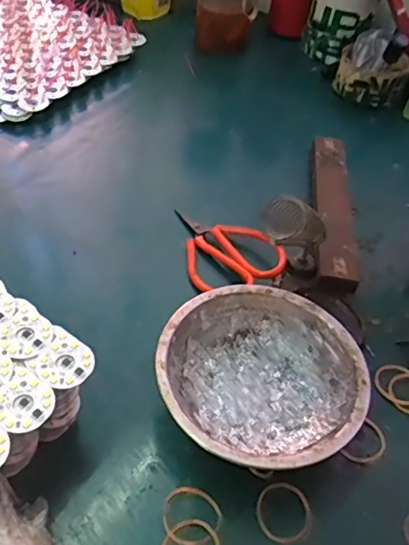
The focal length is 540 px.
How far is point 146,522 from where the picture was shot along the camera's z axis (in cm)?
31.0

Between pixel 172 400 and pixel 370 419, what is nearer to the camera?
pixel 172 400

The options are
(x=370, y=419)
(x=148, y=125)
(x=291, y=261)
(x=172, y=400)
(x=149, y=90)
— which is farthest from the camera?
(x=149, y=90)

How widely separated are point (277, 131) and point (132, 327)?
351 mm

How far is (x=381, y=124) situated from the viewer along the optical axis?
2.021 feet

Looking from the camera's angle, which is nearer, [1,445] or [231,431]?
[1,445]

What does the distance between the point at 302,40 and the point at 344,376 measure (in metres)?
0.508

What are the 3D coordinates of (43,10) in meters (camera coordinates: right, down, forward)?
(-0.208, -0.339, 0.679)

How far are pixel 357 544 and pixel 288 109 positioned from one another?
18.85 inches

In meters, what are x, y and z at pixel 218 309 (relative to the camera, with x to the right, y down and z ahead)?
(0.010, 0.025, 0.381)

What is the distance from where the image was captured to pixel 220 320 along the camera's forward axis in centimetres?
38.5

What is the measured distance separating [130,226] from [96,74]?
0.781 feet

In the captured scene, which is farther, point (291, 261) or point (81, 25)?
point (81, 25)

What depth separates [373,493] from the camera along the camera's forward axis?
337 millimetres

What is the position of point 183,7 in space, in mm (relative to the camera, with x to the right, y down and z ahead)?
(-29, -363, 727)

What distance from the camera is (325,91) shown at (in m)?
0.649

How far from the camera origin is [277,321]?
0.389 metres

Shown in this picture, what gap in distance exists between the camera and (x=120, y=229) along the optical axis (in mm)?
471

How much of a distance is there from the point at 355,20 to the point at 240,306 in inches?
17.39

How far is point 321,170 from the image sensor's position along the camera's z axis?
0.519 m

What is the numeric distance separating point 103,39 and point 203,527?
55.8 cm

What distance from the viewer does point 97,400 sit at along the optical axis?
363 mm

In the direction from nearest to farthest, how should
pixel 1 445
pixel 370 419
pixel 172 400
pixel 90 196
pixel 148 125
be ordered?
pixel 1 445
pixel 172 400
pixel 370 419
pixel 90 196
pixel 148 125
